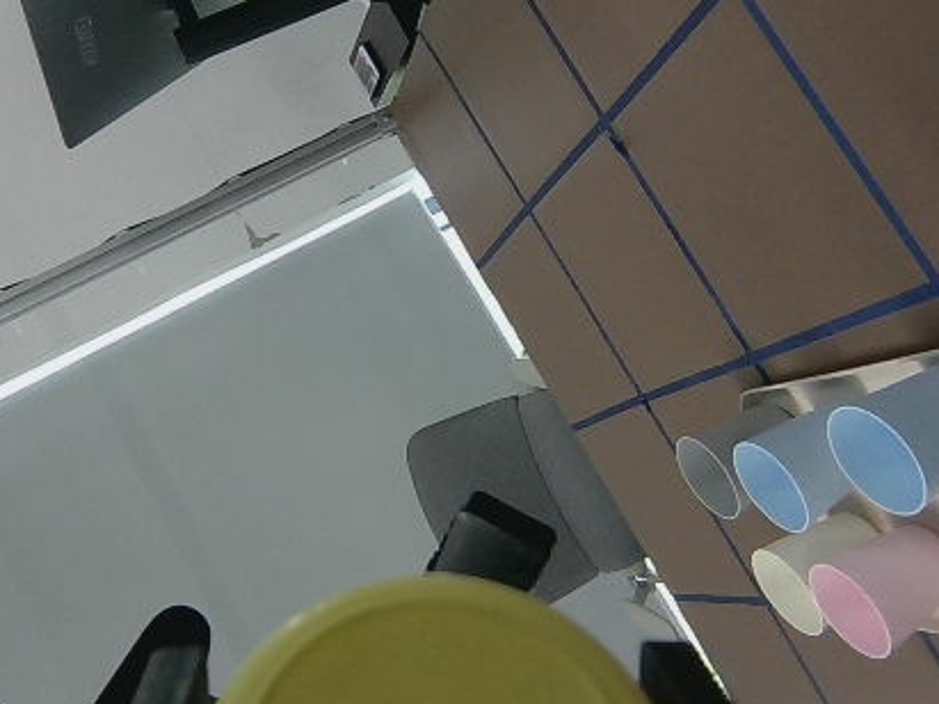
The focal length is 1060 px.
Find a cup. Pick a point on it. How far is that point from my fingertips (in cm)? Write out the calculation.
Where the fingertips would meet: pixel (420, 693), depth: about 16.0 cm
Cup: pixel (883, 586), depth: about 75.3 cm
Ahead = object depth - fingertip depth = 75.3 - 16.0 = 59.3 cm
Right of the fingertips: about 37.2 cm
Down from the fingertips: about 13.8 cm
Straight-line distance = sqrt(ahead^2 + right^2 + down^2) = sqrt(59.3^2 + 37.2^2 + 13.8^2) = 71.3 cm
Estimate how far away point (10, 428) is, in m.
2.486
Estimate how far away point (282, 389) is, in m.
2.610
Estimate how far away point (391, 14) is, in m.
1.264
